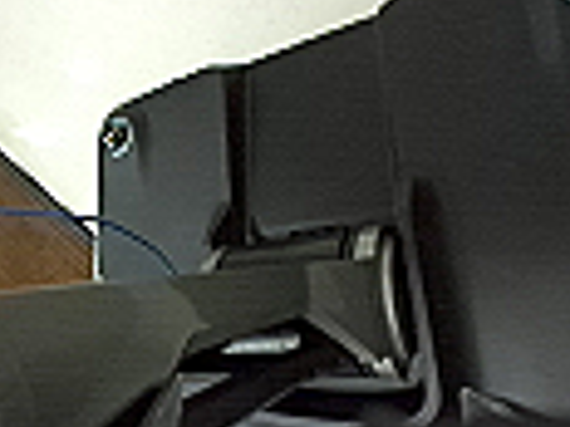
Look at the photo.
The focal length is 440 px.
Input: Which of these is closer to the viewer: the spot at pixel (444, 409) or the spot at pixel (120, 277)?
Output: The spot at pixel (444, 409)
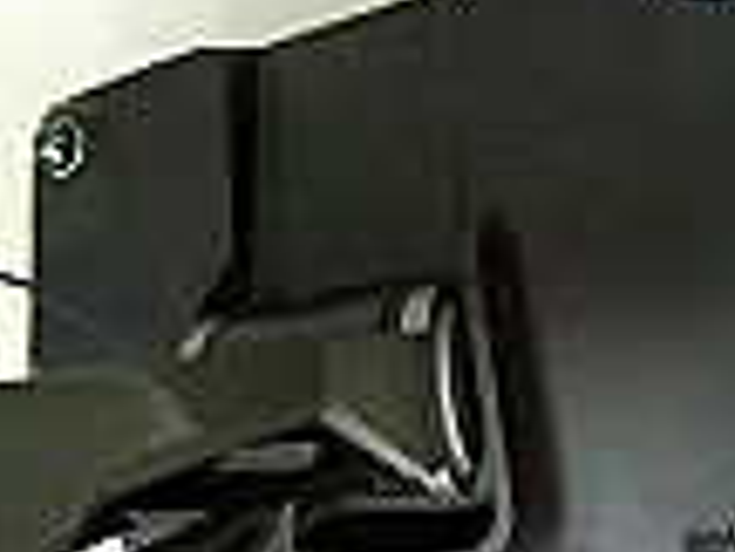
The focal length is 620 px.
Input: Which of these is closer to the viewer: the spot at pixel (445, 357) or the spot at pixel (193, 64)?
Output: The spot at pixel (445, 357)
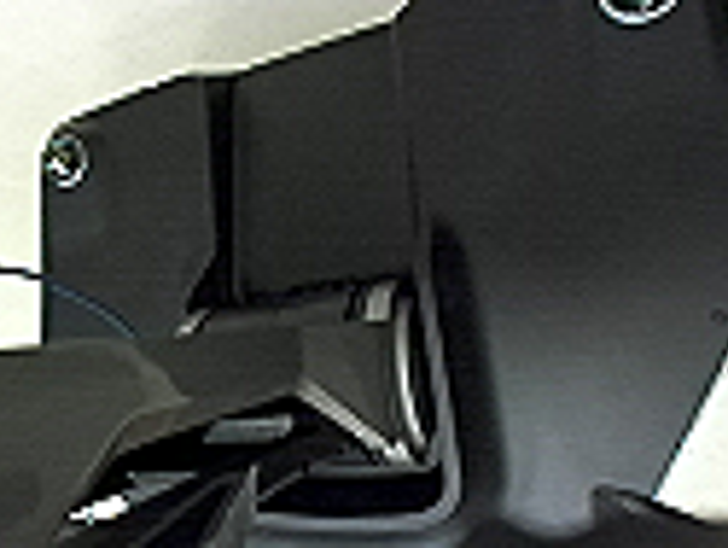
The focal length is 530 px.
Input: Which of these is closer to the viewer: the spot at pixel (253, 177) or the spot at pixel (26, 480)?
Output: The spot at pixel (26, 480)
